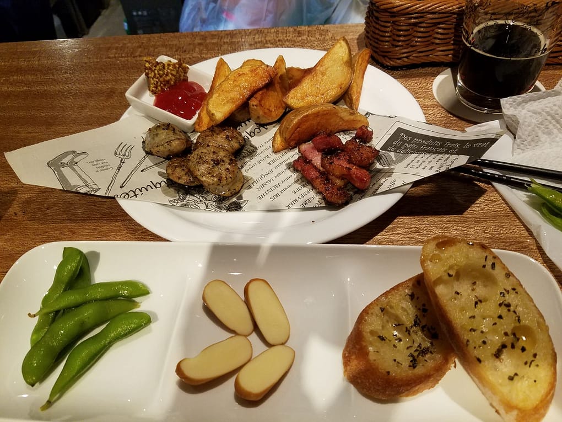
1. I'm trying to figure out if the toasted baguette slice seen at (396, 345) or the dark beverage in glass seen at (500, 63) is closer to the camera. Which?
the toasted baguette slice
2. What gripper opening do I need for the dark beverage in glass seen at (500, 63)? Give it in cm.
8.2 centimeters
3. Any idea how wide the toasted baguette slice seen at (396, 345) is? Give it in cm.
5.5 centimeters
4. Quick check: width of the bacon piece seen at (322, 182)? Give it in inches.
0.5 inches
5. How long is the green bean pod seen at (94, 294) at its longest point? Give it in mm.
71 millimeters
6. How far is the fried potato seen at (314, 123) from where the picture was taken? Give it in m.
0.367 meters
